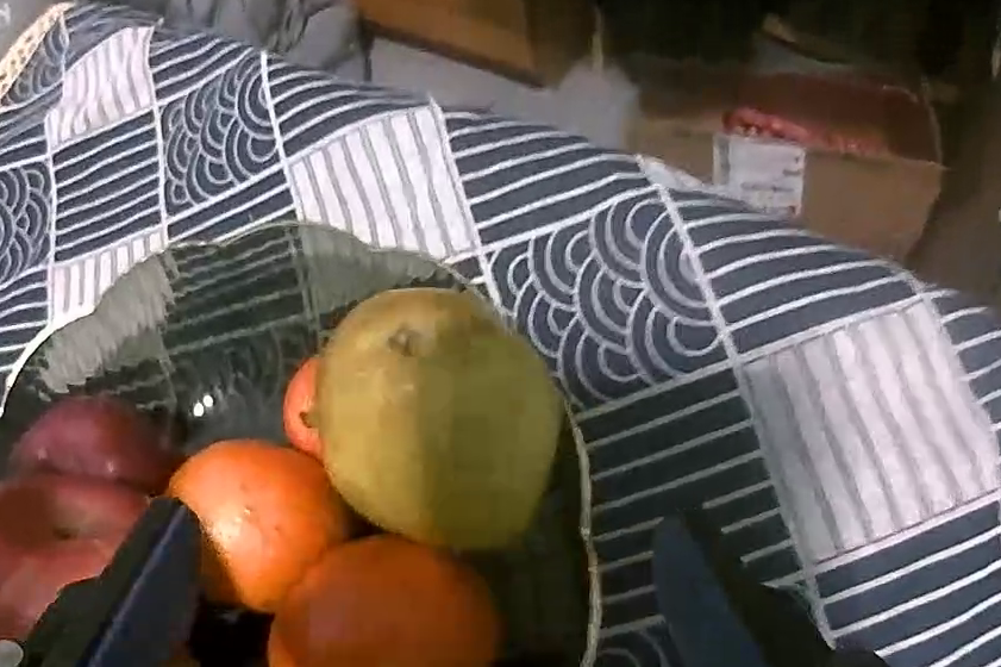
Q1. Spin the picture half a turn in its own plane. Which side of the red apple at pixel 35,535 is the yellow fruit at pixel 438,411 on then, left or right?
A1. left

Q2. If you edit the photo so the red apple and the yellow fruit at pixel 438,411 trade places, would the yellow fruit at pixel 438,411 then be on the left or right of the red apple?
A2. left

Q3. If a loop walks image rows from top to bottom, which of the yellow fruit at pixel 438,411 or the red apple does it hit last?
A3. the red apple

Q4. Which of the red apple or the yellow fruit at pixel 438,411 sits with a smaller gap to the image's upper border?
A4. the yellow fruit

